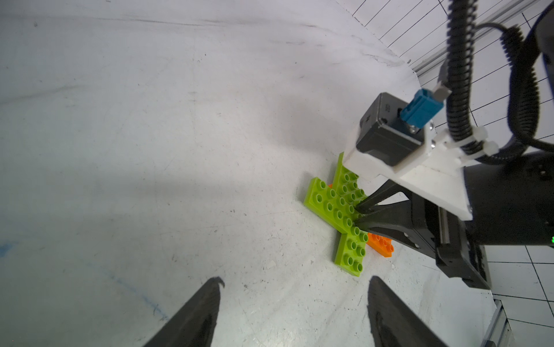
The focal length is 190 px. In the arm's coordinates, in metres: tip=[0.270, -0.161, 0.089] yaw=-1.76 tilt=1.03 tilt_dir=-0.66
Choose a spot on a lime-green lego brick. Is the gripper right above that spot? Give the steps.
Lime-green lego brick: pixel (324, 201)
Going straight down, the gripper lands at: (227, 275)
Offset right in the picture ≈ 0.091 m
Offset up in the picture ≈ 0.064 m
Picture right, in the arm's axes = (cos(yaw), sin(yaw)) = (cos(-1.76), sin(-1.76)) = (-0.188, -0.982)
Picture up, in the arm's axes = (-sin(yaw), cos(yaw)) = (0.982, -0.188)
Move = offset right × picture right + offset up × picture up = 0.091 × (-0.188, -0.982) + 0.064 × (0.982, -0.188) = (0.046, -0.101) m
Goal = tip + move = (0.270, -0.161) + (0.046, -0.101) = (0.316, -0.262) m
Distance to move = √(0.046² + (-0.101)²) = 0.111 m
Lined up (within 0.02 m)? 0.111 ≥ 0.02, so no
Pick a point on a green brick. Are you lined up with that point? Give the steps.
Green brick: pixel (345, 182)
Going straight down, the gripper lands at: (227, 275)
Offset right in the picture ≈ 0.130 m
Offset up in the picture ≈ 0.093 m
Picture right, in the arm's axes = (cos(yaw), sin(yaw)) = (cos(-1.76), sin(-1.76)) = (-0.188, -0.982)
Picture up, in the arm's axes = (-sin(yaw), cos(yaw)) = (0.982, -0.188)
Move = offset right × picture right + offset up × picture up = 0.130 × (-0.188, -0.982) + 0.093 × (0.982, -0.188) = (0.067, -0.145) m
Goal = tip + move = (0.270, -0.161) + (0.067, -0.145) = (0.337, -0.306) m
Distance to move = √(0.067² + (-0.145)²) = 0.160 m
Lined up (within 0.02 m)? 0.160 ≥ 0.02, so no
